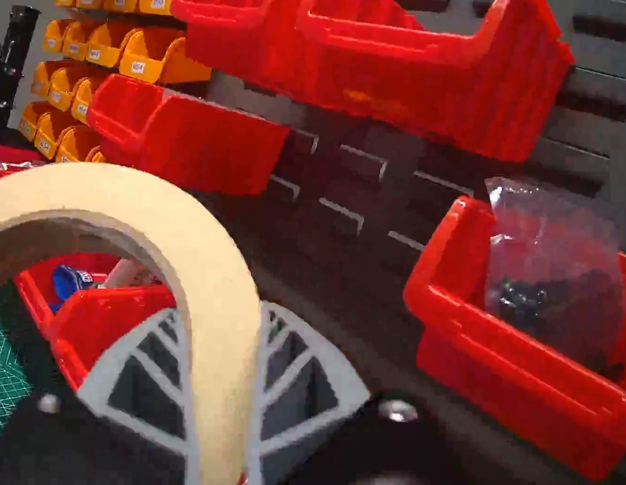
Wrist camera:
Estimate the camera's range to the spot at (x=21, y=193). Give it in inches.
4.7in
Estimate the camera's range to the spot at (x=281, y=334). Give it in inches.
4.2in
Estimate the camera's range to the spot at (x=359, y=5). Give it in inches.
9.5in
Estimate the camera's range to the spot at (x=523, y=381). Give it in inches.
6.4in
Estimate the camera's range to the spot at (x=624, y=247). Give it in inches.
11.0in
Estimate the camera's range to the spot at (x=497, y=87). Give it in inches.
8.3in
